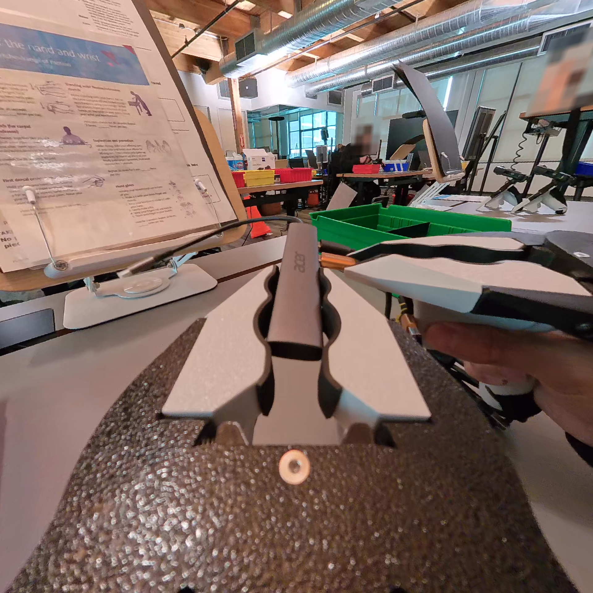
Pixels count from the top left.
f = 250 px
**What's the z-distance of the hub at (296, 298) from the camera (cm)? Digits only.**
11.0

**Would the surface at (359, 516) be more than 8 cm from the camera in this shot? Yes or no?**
No.

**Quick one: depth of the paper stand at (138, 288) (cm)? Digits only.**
43.5

